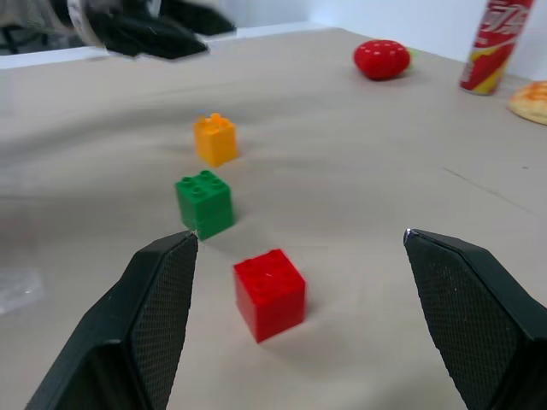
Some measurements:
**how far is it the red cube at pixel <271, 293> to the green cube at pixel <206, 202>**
About 93 mm.

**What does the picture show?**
A robot gripper's two dark fingers reach over a pale table with red, green and yellow-orange blocks, and a red round object, a can and part of a bread-like item lie farther back.

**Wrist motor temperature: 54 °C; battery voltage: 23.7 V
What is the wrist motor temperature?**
The wrist motor temperature is 54 °C.

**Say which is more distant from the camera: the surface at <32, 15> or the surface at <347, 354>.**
The surface at <32, 15>.

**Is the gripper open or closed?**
The gripper is open.

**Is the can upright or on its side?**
Standing upright

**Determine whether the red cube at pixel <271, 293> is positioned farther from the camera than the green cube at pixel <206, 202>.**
No.

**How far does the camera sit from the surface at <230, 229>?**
About 267 mm.

